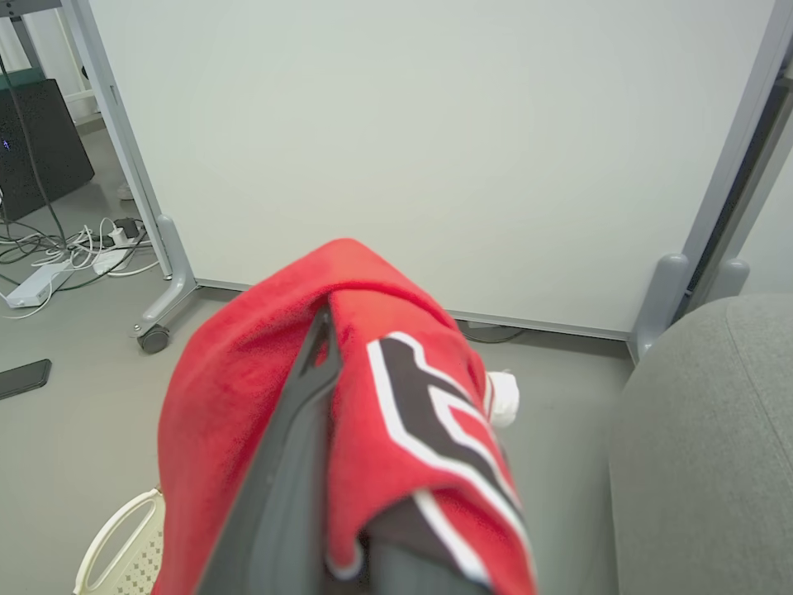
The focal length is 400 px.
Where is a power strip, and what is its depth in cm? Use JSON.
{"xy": [51, 275], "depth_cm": 114.9}
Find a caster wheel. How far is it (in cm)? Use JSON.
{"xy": [154, 340], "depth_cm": 85.8}
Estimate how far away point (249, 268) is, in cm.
88.6
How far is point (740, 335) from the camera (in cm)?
32.4
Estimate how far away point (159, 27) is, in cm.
63.5
